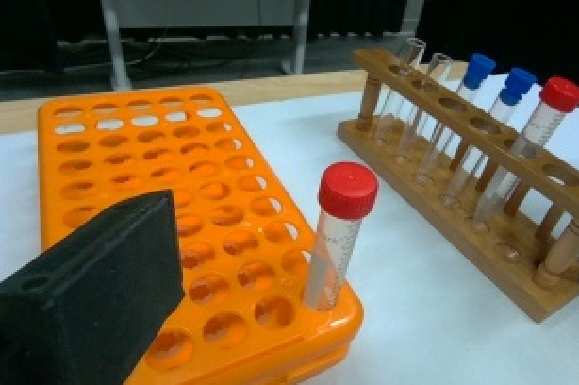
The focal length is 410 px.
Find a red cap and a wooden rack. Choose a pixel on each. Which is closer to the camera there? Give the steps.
Red cap: pixel (347, 187), depth ≈ 14.4 cm
Wooden rack: pixel (529, 259), depth ≈ 28.6 cm
Depths: 14.4 < 28.6
Closer to the camera: red cap
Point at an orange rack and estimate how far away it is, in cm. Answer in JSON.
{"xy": [131, 144], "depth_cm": 26.0}
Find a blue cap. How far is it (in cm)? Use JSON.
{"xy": [481, 63], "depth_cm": 27.2}
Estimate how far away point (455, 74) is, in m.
0.631
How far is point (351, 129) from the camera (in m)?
0.388
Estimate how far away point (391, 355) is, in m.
0.228
